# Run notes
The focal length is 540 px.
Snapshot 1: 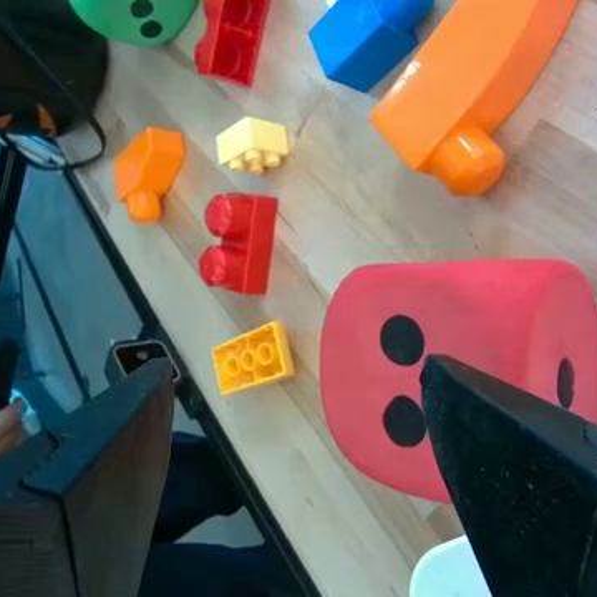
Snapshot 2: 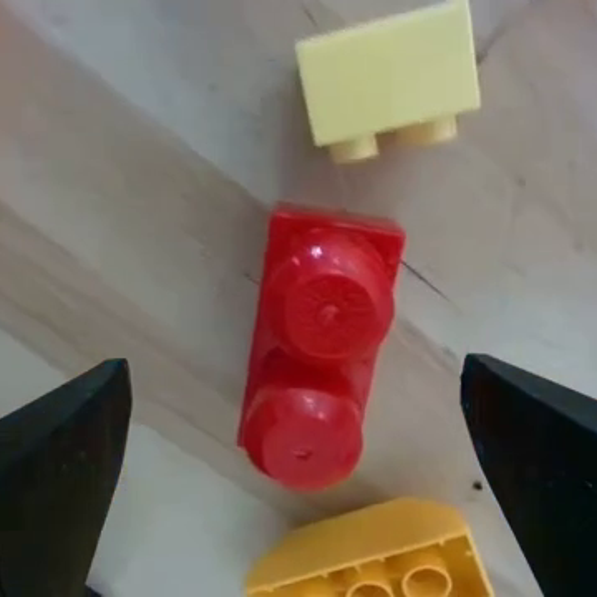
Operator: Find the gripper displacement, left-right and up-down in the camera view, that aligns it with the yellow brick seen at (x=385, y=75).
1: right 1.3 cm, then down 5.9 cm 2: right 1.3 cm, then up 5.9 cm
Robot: 2: right 1.3 cm, then up 5.9 cm
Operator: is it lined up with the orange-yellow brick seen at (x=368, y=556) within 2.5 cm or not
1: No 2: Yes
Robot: 1: No
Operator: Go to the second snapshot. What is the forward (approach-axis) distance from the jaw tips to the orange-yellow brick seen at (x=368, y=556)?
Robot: 1.4 cm
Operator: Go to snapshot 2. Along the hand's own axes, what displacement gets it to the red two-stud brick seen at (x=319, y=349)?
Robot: right 0.2 cm, then up 0.7 cm, then forward 0.5 cm
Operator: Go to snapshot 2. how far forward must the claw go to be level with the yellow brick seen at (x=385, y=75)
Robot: 1.3 cm
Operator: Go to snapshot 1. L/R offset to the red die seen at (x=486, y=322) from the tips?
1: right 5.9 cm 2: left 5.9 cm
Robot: 1: right 5.9 cm
